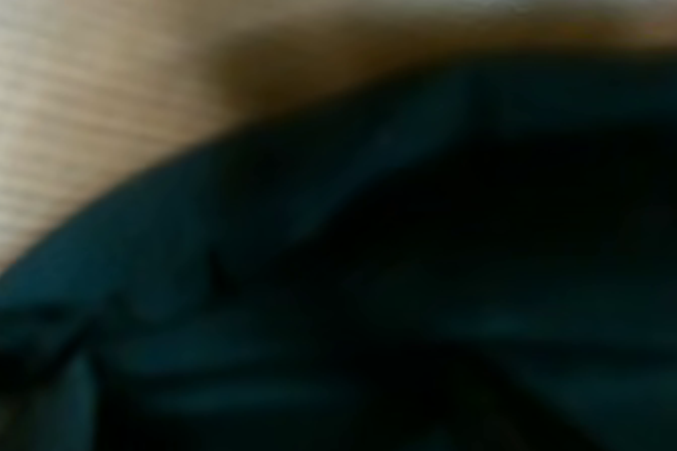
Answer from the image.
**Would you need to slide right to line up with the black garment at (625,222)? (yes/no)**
yes

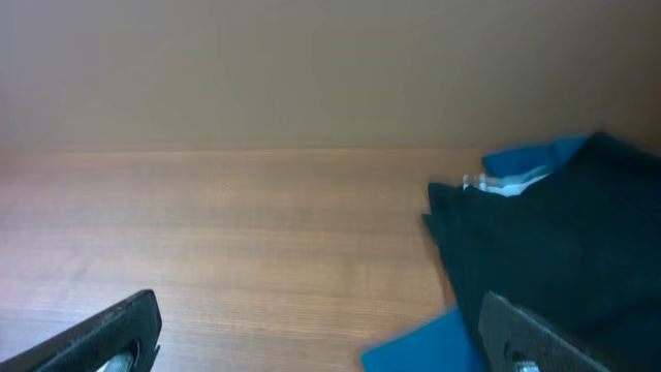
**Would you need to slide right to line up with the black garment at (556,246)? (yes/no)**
yes

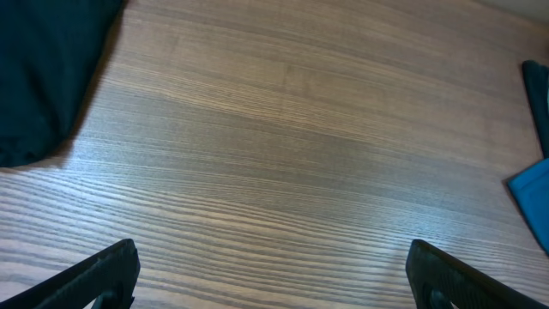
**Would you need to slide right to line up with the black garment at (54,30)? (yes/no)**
no

